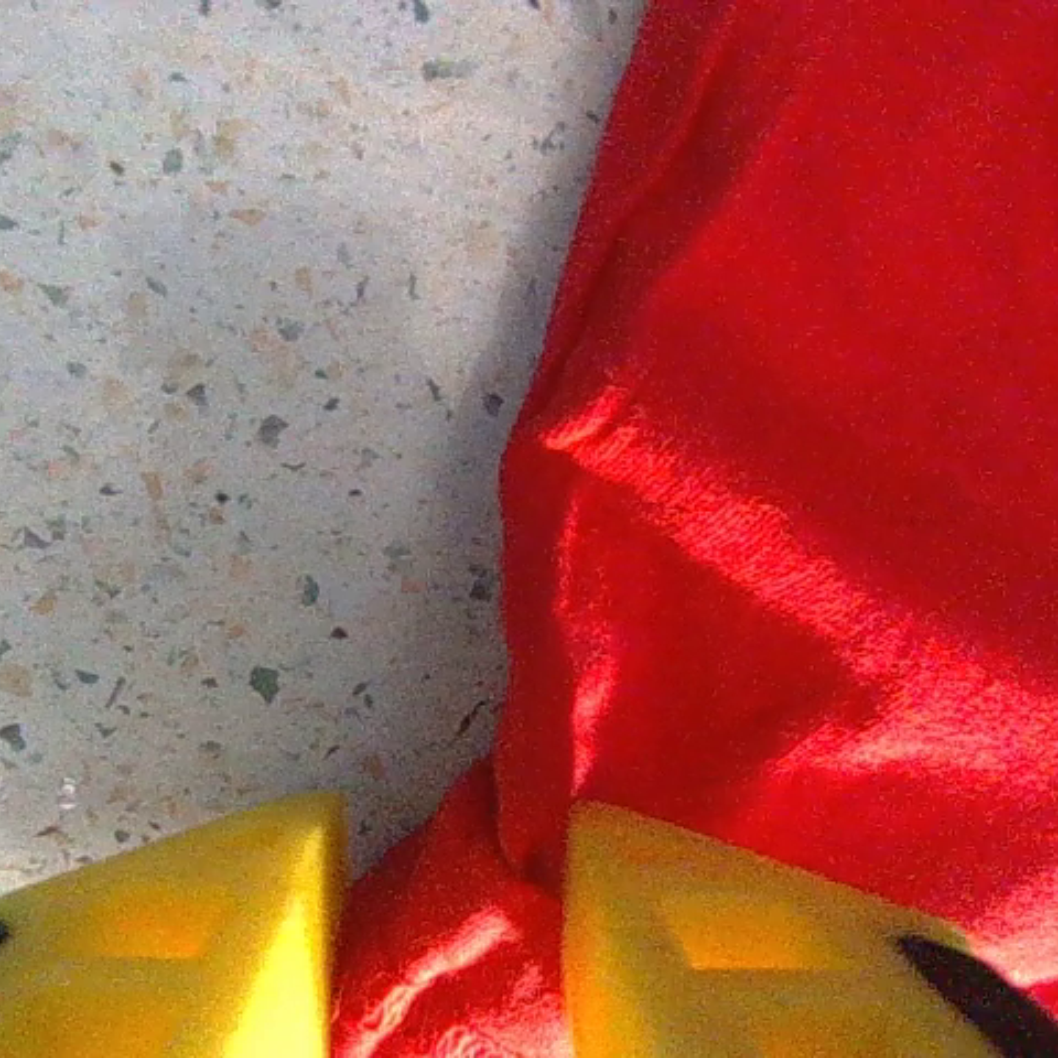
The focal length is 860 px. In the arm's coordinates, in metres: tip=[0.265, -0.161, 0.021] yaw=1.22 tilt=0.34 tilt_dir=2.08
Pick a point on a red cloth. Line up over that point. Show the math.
Red cloth: pixel (821, 486)
Spot straight below the gripper: (447, 843)
Offset right in the image ≈ 0.043 m
Offset up in the image ≈ 0.038 m
Image right, in the arm's axes = (cos(yaw), sin(yaw)) = (cos(1.22), sin(1.22)) = (0.344, 0.939)
Image up, in the arm's axes = (-sin(yaw), cos(yaw)) = (-0.939, 0.344)
Move = offset right × image right + offset up × image up = 0.043 × (0.344, 0.939) + 0.038 × (-0.939, 0.344) = (-0.021, 0.053) m
Goal = tip + move = (0.265, -0.161) + (-0.021, 0.053) = (0.244, -0.108) m
Length of the move = √((-0.021)² + 0.053²) = 0.057 m
Lined up before the move (within 0.02 m)? 0.057 ≥ 0.02, so no
